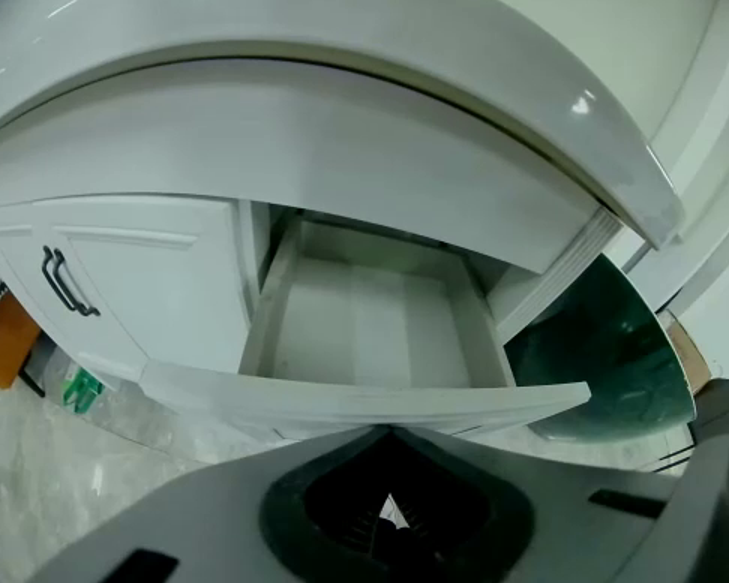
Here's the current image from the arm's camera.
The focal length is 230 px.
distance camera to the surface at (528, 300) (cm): 22.0
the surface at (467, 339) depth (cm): 27.9
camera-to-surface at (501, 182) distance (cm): 14.1
